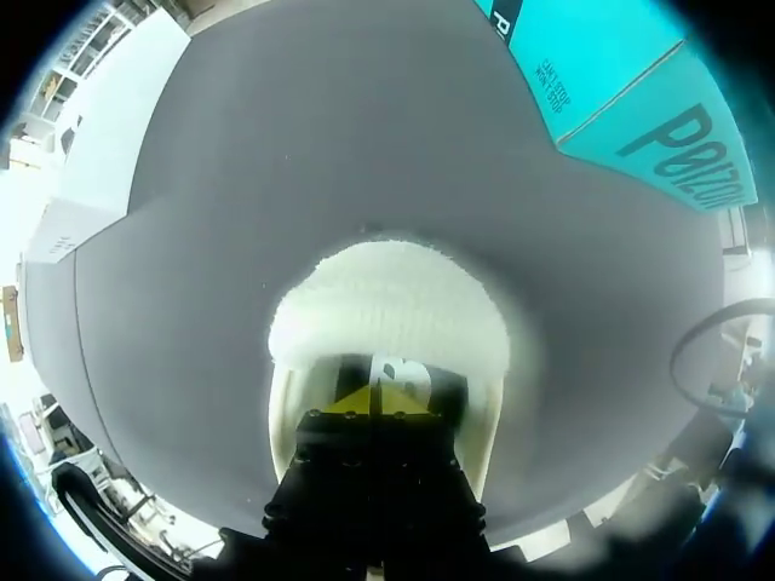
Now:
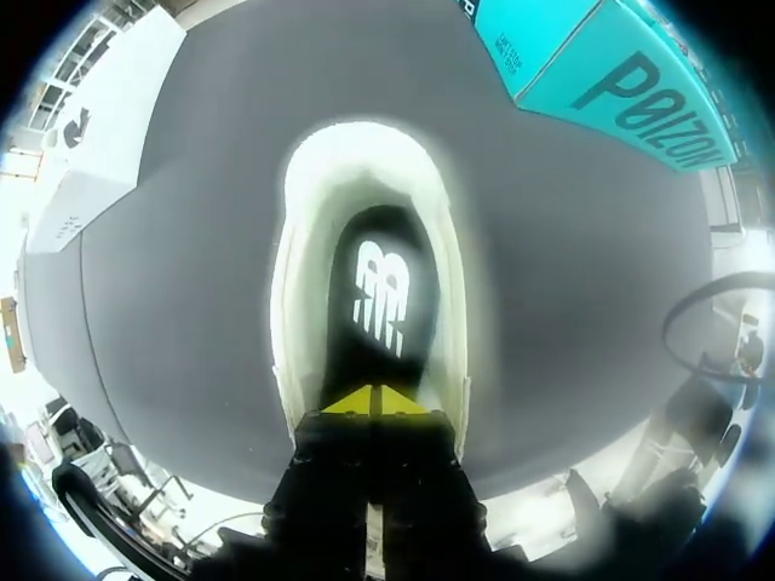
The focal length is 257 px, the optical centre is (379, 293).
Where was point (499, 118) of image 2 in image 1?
[537, 165]
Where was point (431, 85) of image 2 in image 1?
[462, 119]
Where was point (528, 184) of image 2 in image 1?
[564, 248]
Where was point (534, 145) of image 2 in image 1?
[573, 200]
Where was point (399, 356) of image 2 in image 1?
hidden
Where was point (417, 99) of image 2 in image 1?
[445, 138]
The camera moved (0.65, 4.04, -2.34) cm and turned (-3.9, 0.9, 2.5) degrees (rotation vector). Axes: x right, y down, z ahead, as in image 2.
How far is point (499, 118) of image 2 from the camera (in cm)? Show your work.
Match in image 1: (537, 165)
Lens distortion: too large to triangulate
Depth ≈ 15.8 cm
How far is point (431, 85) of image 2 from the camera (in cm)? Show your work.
Match in image 1: (462, 119)
Lens distortion: too large to triangulate
Depth ≈ 15.6 cm
